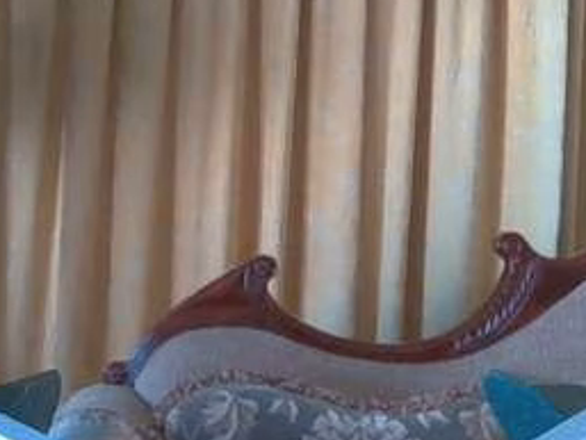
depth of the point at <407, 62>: 254 cm.
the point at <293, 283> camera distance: 259 cm.
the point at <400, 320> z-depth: 260 cm.
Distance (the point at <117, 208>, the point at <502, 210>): 109 cm.
